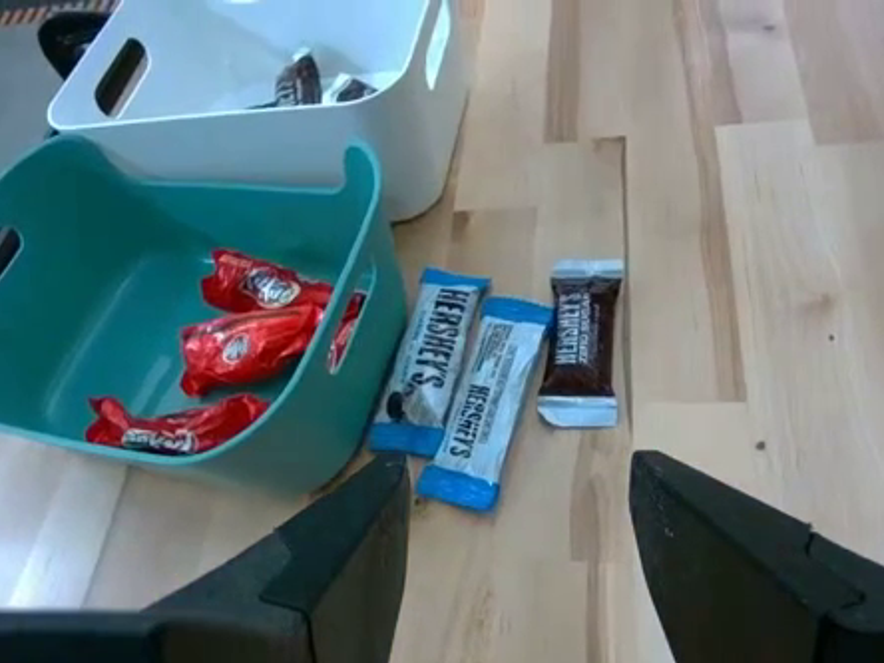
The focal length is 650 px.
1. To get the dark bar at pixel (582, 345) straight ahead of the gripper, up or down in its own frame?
down
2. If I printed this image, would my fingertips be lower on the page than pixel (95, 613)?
no
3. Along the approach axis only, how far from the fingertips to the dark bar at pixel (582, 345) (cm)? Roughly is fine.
16 cm
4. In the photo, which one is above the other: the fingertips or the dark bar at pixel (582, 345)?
the dark bar at pixel (582, 345)
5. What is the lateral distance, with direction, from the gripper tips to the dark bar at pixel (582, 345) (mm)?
right 38 mm
